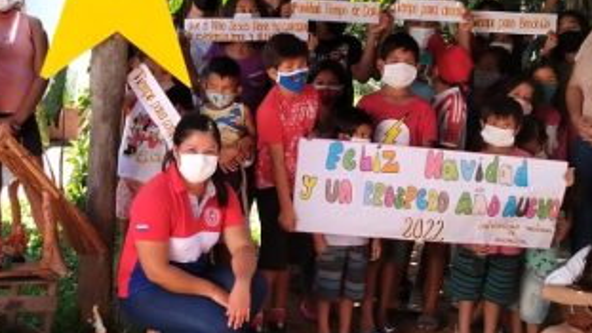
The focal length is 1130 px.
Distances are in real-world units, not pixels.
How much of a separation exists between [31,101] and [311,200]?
5.09 feet

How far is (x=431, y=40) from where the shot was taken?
6.14m

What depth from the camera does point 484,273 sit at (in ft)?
18.0

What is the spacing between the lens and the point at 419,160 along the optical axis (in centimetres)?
519

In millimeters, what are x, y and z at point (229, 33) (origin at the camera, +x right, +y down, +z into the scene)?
(-330, -659, 5585)

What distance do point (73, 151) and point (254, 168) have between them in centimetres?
466

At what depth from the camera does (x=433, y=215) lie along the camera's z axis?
5.23 meters

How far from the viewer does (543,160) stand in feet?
17.0

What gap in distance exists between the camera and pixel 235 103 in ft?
17.4

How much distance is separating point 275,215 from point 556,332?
141 cm

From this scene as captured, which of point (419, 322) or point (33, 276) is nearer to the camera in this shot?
point (33, 276)

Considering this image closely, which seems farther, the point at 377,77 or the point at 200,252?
the point at 377,77

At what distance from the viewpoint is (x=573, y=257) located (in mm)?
5020

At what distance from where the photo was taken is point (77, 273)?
581 centimetres

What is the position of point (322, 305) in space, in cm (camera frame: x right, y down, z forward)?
(13, 68, 553)

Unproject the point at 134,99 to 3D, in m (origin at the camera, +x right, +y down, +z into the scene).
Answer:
(-0.81, -0.34, 5.66)

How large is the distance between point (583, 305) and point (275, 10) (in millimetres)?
2255

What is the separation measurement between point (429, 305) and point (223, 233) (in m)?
1.54

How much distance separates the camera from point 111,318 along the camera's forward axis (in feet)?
17.7

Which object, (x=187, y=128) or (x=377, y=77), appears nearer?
(x=187, y=128)

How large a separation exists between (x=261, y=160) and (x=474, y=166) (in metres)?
1.00
